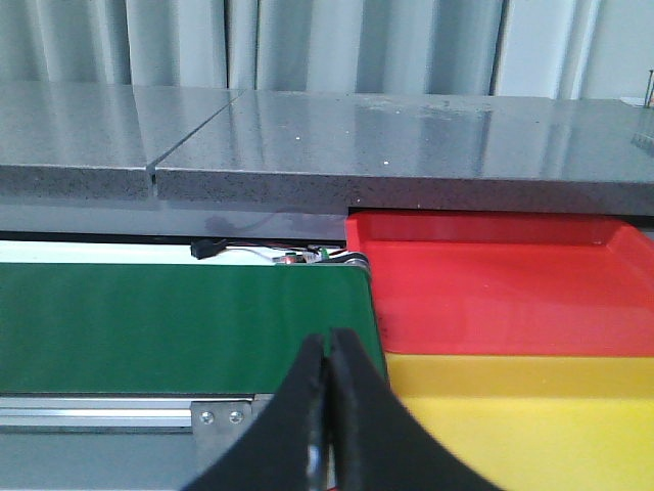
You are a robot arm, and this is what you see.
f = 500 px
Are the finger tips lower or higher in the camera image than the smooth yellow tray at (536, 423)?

Higher.

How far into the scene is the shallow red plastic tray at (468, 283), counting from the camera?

Approx. 52 centimetres.

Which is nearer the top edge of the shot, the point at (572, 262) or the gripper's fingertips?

The point at (572, 262).

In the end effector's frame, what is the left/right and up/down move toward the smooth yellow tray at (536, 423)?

Right: 14 centimetres, then down: 18 centimetres.

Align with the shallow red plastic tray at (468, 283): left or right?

Right.

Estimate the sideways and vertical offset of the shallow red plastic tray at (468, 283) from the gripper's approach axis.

Right: 14 centimetres, then down: 16 centimetres.

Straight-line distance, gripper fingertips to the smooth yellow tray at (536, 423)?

Approx. 29 centimetres.

